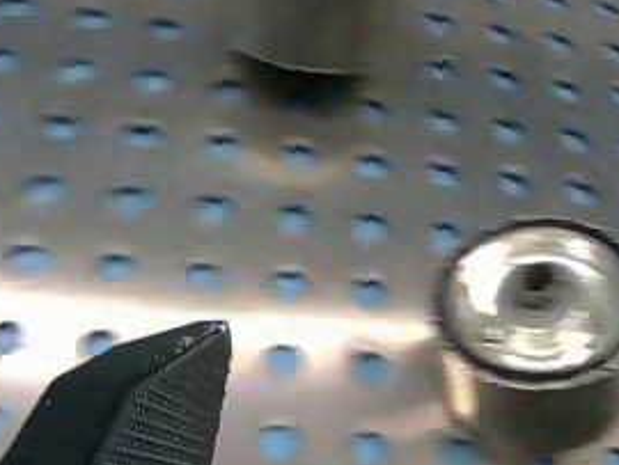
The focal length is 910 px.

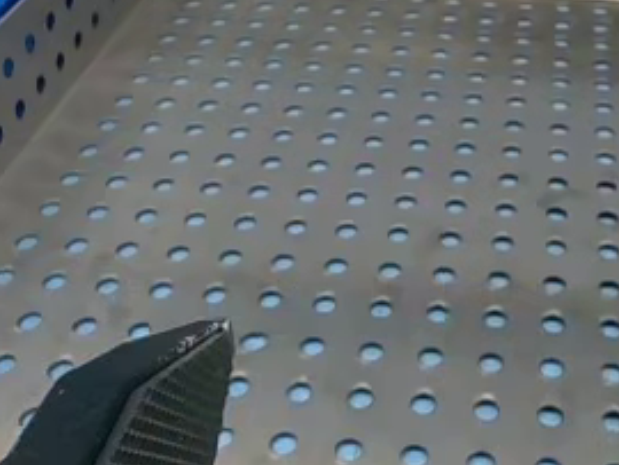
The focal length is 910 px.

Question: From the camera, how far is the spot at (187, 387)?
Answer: 0.093 m

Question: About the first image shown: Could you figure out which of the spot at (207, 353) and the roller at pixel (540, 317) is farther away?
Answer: The roller at pixel (540, 317)

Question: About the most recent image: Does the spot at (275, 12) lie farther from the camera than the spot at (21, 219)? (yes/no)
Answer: Yes

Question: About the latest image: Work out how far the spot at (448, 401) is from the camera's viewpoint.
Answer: 0.269 m

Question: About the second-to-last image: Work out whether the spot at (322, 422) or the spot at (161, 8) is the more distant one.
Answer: The spot at (161, 8)

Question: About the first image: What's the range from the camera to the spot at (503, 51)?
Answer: 0.280 m

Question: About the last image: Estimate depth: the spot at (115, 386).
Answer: 0.082 m

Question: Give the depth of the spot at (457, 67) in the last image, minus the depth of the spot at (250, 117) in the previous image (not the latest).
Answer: 0.161 m

